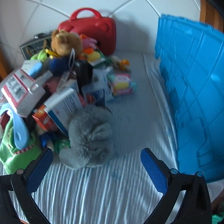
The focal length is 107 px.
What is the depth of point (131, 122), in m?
0.275
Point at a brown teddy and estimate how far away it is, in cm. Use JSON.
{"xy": [66, 43], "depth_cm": 24.9}
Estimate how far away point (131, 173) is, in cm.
20.1
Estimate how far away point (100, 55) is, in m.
0.344
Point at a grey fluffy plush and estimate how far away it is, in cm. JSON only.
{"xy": [90, 138], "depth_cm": 18.8}
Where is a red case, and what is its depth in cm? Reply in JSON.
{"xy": [92, 29], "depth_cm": 33.8}
